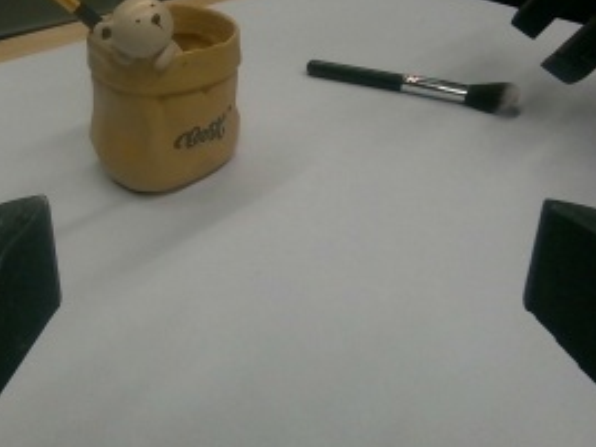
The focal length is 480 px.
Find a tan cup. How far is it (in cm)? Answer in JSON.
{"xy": [163, 116], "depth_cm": 23.4}
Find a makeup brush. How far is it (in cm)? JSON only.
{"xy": [485, 96], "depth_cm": 34.0}
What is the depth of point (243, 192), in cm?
26.6
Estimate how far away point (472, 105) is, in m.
0.35
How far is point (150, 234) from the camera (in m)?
0.24
